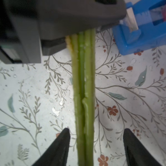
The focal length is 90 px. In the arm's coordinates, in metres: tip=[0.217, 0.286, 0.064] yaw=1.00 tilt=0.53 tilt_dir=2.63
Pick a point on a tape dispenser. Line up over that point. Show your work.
Tape dispenser: at (151, 33)
Going straight down, the gripper lands at: (97, 134)
Error right in the image ≈ 0.063 m
Error up in the image ≈ 0.105 m
Image right, in the arm's axes = (cos(yaw), sin(yaw)) = (cos(1.00), sin(1.00)) = (0.540, 0.841)
Image up, in the arm's axes = (-sin(yaw), cos(yaw)) = (-0.841, 0.540)
Move = error right * image right + error up * image up = 0.063 * (0.540, 0.841) + 0.105 * (-0.841, 0.540) = (-0.054, 0.110) m
Target = tip + move = (0.217, 0.286) + (-0.054, 0.110) = (0.163, 0.396) m
Length of the move = sqrt((-0.054)^2 + 0.110^2) = 0.123 m
Already lined up (within 0.02 m)? 0.123 >= 0.02, so no
